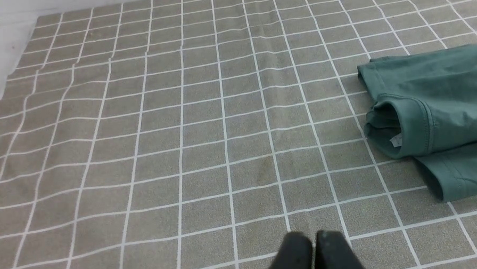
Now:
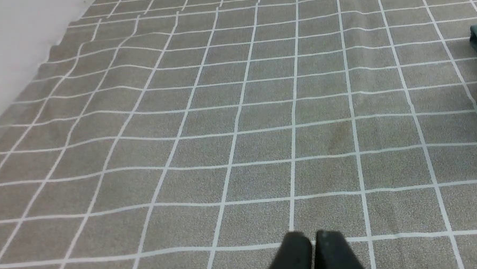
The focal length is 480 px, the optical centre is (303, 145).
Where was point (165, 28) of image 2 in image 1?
[100, 76]
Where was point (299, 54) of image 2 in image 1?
[225, 95]
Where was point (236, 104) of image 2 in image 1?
[177, 148]
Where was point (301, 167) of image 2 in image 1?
[237, 198]
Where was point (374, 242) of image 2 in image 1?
hidden
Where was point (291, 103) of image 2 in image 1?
[223, 143]
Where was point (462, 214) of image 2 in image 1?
[355, 223]
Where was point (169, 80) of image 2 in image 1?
[114, 129]
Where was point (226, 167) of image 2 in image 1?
[177, 205]
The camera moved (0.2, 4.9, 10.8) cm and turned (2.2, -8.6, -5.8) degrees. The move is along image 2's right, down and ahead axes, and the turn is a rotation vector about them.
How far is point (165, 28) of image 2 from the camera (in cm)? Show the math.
Match in image 1: (100, 76)
Lens distortion: small
With the camera's turn undone = (100, 76) rotated by (-2.2, 8.6, 5.8) degrees = (188, 82)
Disparity in y = 82 − 28 = 54 px
Pixels from centre = 82 − 145 = -63 px
Depth = (focal length × move down − pixels from centre × move ahead) ÷ disparity = (480 × 4.9 − (-63) × 10.8) ÷ 54 = (2352 − (-680.4)) ÷ 54 = 3032.4 ÷ 54 = 56.2 cm
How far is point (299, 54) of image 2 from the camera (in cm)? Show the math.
Match in image 1: (225, 95)
Lens distortion: small
With the camera's turn undone = (225, 95) rotated by (-2.2, 8.6, 5.8) degrees = (302, 110)
Disparity in y = 110 − 54 = 56 px
Pixels from centre = 110 − 145 = -35 px
Depth = (focal length × move down − pixels from centre × move ahead) ÷ disparity = (480 × 4.9 − (-35) × 10.8) ÷ 56 = (2352 − (-378)) ÷ 56 = 2730 ÷ 56 = 48.8 cm
